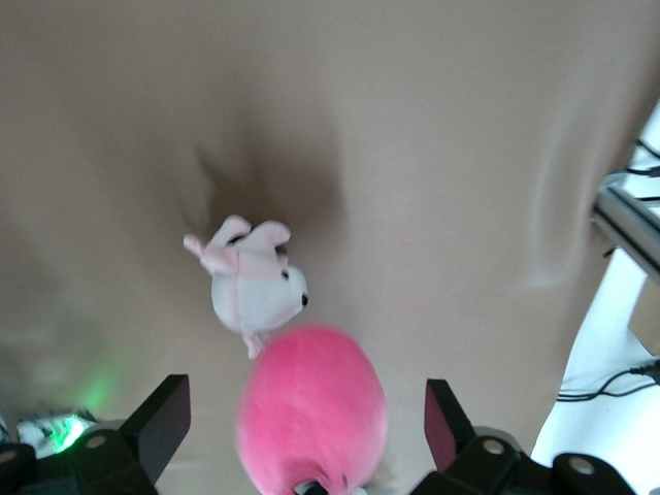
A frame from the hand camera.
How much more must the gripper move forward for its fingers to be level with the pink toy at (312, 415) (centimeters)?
15.4 cm
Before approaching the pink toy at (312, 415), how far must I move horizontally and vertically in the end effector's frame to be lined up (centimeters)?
left 0.6 cm, down 8.4 cm
